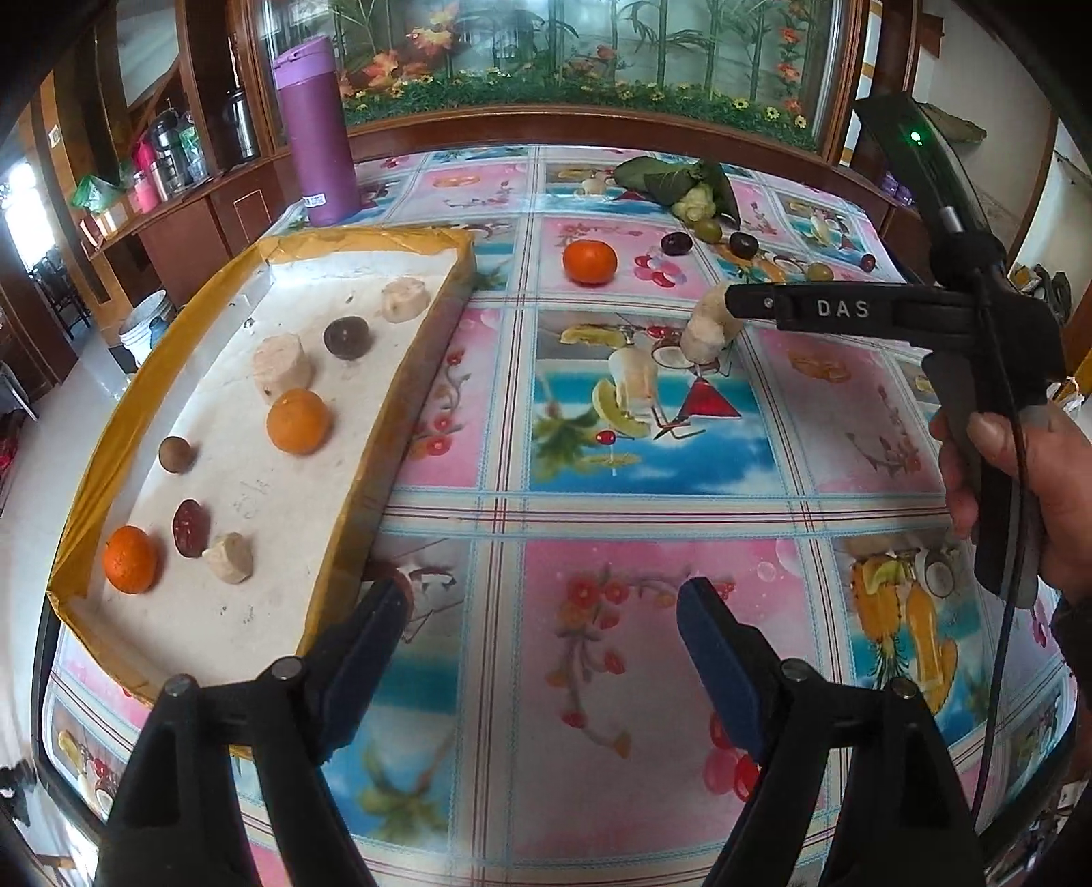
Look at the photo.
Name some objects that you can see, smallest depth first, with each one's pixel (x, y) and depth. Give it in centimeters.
1. white round root slice: [229, 557], 13.8 cm
2. small brown nut: [191, 523], 15.0 cm
3. white round root slice: [280, 364], 18.7 cm
4. dark brown round fruit: [347, 338], 20.9 cm
5. white round root slice: [403, 299], 22.6 cm
6. dark brown round fruit: [679, 243], 28.0 cm
7. dark brown round fruit: [744, 245], 29.1 cm
8. green leafy vegetable: [710, 172], 29.9 cm
9. green leafy vegetable: [697, 205], 30.6 cm
10. green leafy vegetable: [667, 188], 32.7 cm
11. green leafy vegetable: [631, 174], 35.1 cm

